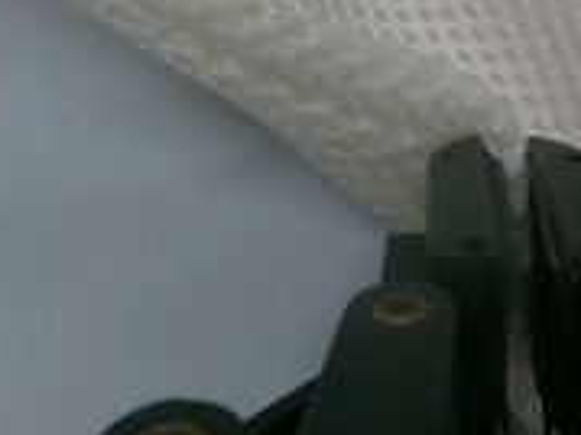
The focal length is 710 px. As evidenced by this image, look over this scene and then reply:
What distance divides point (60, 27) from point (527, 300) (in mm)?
108

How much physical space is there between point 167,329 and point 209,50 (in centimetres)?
5.4

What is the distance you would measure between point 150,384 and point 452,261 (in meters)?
0.08

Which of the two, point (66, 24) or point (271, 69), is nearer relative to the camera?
point (271, 69)

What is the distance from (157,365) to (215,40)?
60mm

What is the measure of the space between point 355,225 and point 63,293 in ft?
0.18

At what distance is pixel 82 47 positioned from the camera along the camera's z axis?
0.487 feet

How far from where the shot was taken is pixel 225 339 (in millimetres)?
135

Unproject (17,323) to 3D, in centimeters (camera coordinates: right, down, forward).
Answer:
(-4.7, 1.8, 13.9)

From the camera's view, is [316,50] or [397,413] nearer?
[397,413]

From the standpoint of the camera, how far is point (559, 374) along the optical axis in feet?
0.25

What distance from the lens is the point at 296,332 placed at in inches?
5.29

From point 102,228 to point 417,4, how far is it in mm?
71

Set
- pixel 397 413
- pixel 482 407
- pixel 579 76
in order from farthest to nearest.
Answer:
pixel 579 76 → pixel 482 407 → pixel 397 413

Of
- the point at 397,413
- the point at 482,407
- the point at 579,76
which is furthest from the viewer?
the point at 579,76

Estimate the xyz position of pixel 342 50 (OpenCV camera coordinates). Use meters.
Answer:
(0.008, -0.025, 0.104)

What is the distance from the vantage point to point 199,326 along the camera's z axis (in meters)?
0.14

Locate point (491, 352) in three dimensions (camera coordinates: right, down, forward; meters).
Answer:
(0.022, 0.015, 0.077)

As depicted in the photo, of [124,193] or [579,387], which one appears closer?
[579,387]

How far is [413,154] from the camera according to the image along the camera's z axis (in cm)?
10.7

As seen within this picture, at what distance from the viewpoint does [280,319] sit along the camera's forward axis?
0.14 meters

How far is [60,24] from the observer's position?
0.491ft

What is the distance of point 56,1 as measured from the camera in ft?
0.50
